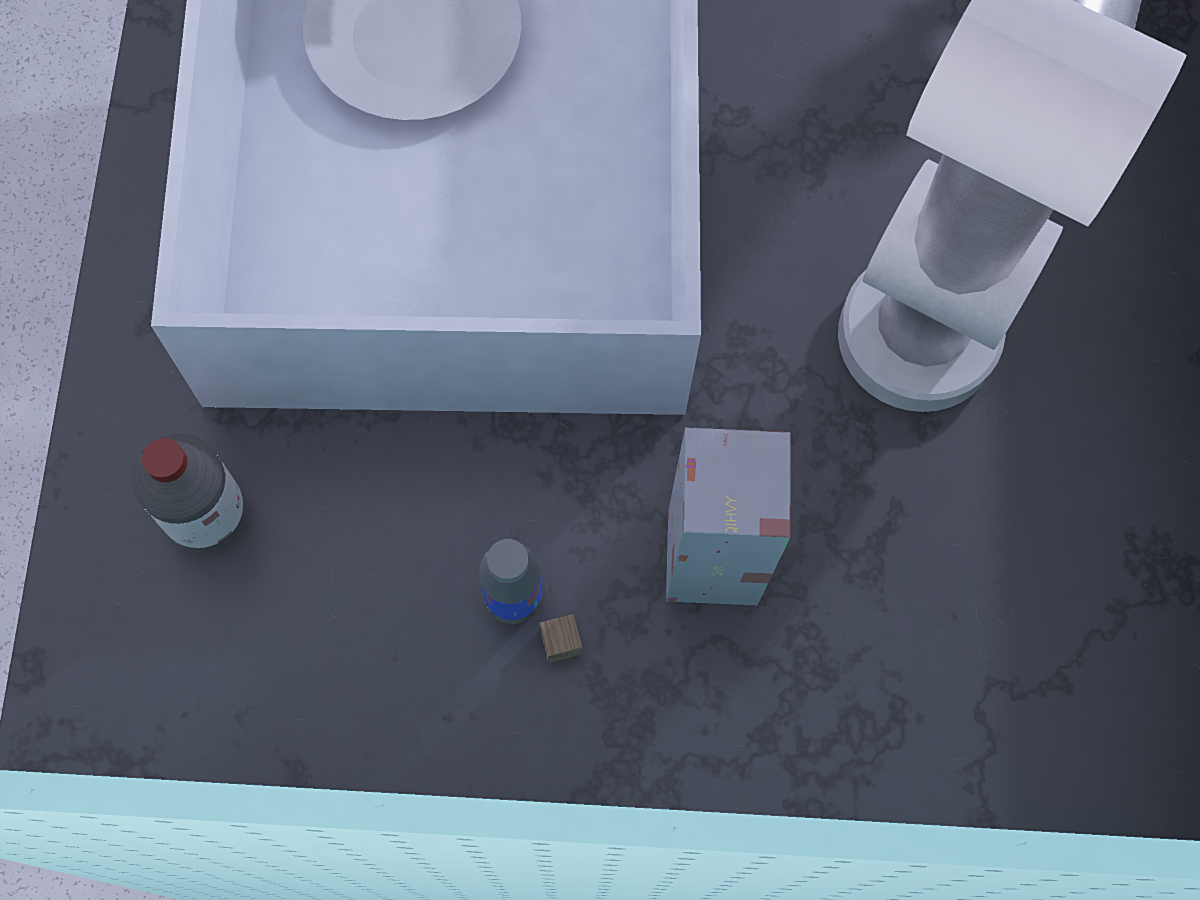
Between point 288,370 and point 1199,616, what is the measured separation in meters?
0.749

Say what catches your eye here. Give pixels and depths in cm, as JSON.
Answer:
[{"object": "box", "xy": [728, 515], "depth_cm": 108.3}]

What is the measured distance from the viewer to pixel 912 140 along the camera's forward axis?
4.629 feet

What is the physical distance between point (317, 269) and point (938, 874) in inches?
29.06

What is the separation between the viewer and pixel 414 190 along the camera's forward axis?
1.383 m

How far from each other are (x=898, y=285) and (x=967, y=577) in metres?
0.259

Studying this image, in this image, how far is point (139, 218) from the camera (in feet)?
4.507

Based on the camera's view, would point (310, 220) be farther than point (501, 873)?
Yes

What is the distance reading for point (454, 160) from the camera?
139.3 centimetres

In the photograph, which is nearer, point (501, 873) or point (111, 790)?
point (111, 790)

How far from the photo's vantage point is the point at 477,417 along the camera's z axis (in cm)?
132.0

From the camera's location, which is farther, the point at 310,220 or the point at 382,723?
the point at 310,220

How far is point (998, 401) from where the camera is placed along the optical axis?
4.373 ft

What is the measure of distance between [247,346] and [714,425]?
385 millimetres

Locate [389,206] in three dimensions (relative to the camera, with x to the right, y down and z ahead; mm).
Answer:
(-182, -211, 1378)

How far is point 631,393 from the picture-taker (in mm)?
1279

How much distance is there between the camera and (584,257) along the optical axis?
136.6 cm

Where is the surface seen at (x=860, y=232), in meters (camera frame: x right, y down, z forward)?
(0.226, -0.188, 1.381)
